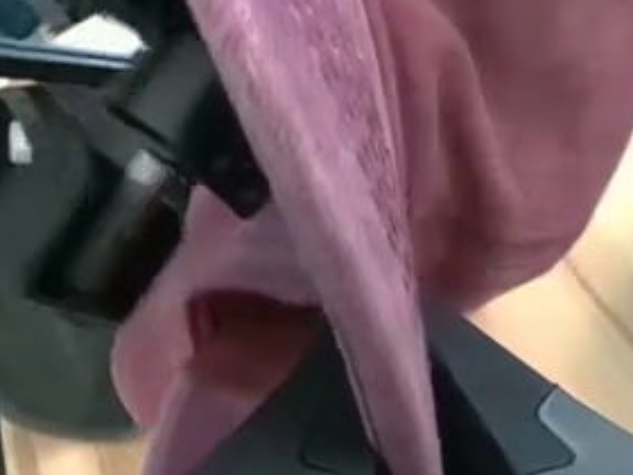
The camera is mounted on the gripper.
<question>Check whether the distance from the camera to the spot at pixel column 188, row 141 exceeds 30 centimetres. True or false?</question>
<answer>False</answer>
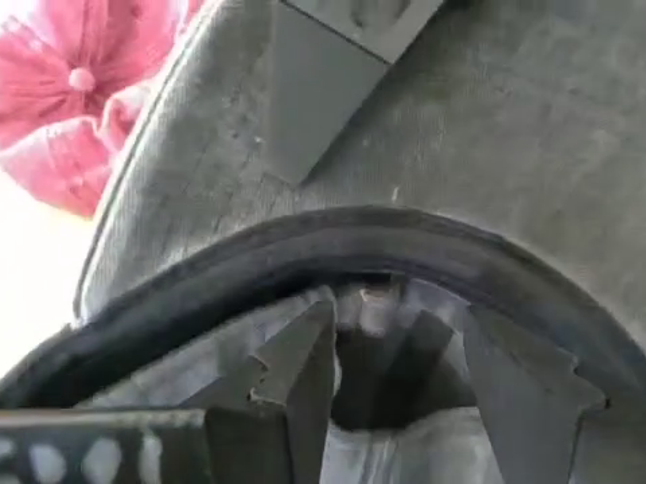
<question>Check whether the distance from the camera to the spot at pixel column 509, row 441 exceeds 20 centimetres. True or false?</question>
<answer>False</answer>
